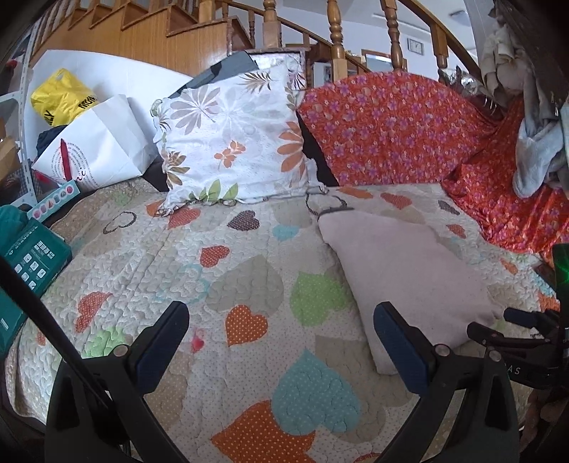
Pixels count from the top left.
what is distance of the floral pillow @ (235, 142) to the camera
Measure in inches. It's about 20.0 inches away.
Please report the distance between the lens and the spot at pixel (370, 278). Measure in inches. Roughly 9.5 inches.
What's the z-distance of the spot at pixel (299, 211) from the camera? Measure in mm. Roughly 487 millimeters.
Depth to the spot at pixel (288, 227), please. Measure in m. About 0.439 meters.
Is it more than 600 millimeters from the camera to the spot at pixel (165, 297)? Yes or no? no
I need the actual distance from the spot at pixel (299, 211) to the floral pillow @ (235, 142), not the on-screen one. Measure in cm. About 24.2 centimeters, straight-line.
